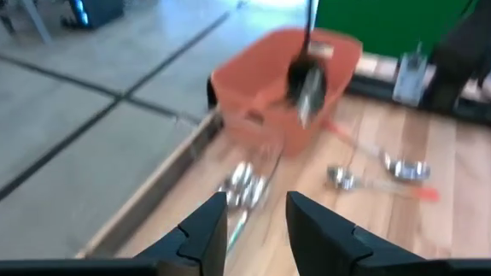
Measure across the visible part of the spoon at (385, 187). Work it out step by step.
Actual size ≈ 16.7 cm
Endpoints: (327, 174), (436, 200)
Size in pixels = √((436 − 327)² + (200 − 174)²) = 112 px
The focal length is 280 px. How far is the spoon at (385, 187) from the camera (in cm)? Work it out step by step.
Distance from the camera = focal length × actual size / size in pixels = 280 × 16.7 / 112 = 41.8 cm
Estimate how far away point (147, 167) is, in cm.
157.4
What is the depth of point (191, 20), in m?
2.947
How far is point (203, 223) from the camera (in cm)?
7.7
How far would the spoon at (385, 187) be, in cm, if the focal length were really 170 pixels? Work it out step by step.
Distance from the camera = focal length × actual size / size in pixels = 170 × 16.7 / 112 = 25.3 cm
